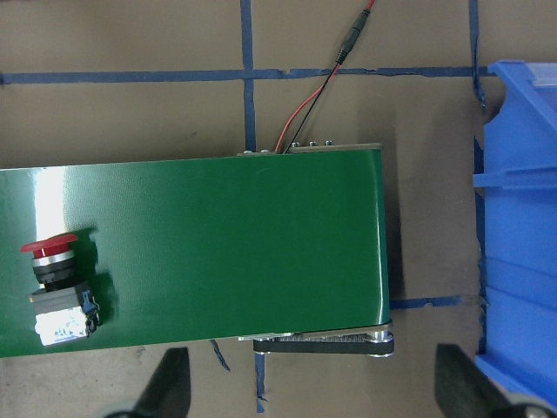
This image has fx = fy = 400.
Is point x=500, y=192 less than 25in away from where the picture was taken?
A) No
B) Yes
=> B
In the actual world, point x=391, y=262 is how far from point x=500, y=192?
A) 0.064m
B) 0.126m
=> B
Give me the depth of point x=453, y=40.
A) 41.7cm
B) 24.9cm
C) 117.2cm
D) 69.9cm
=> A
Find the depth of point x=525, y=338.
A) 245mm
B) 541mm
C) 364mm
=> C
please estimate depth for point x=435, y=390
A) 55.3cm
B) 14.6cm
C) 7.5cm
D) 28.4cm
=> B
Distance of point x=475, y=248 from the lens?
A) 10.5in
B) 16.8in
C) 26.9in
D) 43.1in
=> B
